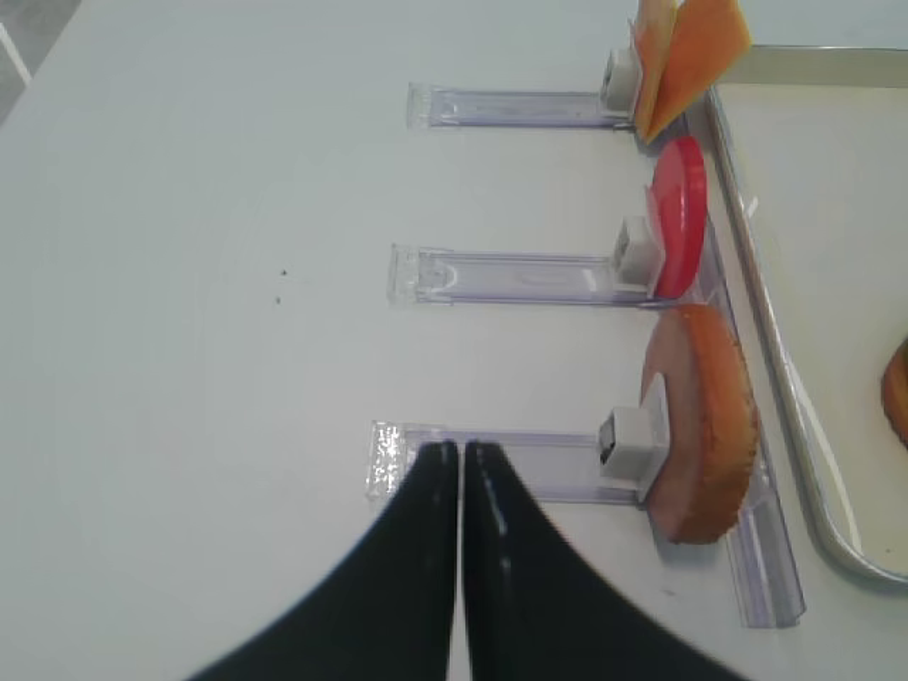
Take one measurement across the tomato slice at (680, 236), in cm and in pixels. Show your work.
Physical size ≈ 7.6 cm
Edge pixels: (678, 138), (682, 294)
Size in pixels = √((682 − 678)² + (294 − 138)²) = 156 px
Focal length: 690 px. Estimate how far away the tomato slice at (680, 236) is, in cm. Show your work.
Distance = focal length × physical size / size in pixels = 690 × 7.6 / 156 = 33.6 cm
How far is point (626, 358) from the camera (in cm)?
35.4
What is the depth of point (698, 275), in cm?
37.0
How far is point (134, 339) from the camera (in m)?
0.376
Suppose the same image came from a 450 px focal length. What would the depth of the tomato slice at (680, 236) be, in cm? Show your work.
Distance = focal length × physical size / size in pixels = 450 × 7.6 / 156 = 21.9 cm
